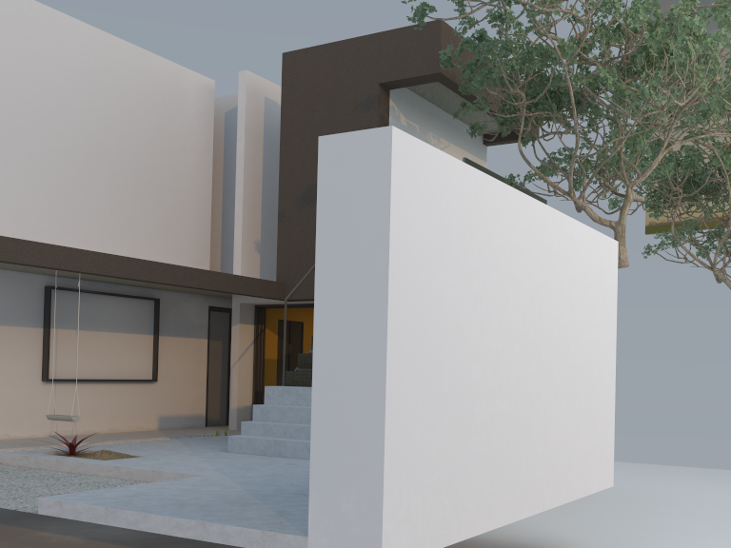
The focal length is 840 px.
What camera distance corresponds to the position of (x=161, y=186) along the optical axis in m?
13.5

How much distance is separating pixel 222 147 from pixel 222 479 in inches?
367

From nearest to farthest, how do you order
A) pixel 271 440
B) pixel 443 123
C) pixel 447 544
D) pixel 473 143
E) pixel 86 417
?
1. pixel 447 544
2. pixel 271 440
3. pixel 86 417
4. pixel 443 123
5. pixel 473 143

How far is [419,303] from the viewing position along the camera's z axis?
4.75 meters

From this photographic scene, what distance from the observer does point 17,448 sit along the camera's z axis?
988 centimetres

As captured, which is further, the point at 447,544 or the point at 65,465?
the point at 65,465

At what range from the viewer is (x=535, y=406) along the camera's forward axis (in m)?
6.17

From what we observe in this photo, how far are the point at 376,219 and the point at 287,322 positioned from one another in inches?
403

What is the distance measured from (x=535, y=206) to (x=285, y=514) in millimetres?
2874

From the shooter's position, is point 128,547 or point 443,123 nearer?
point 128,547

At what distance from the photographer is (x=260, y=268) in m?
14.1

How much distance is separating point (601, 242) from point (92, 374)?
7734 mm

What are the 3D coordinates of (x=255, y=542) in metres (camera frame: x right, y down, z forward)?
(-0.64, 1.55, 4.78)

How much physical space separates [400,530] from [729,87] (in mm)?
9399

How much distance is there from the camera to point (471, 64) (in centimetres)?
1025

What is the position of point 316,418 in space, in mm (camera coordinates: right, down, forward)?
(-273, 801, 4638)

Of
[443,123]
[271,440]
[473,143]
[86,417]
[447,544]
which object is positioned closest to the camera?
[447,544]

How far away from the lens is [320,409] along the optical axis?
463 centimetres

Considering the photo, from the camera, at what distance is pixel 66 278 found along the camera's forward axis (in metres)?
11.9

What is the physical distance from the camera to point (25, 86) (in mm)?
11587

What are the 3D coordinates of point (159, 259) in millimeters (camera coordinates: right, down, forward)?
(-3194, -214, 13349)

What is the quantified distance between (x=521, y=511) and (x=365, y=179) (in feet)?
9.14

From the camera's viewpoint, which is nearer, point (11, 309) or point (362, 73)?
point (11, 309)
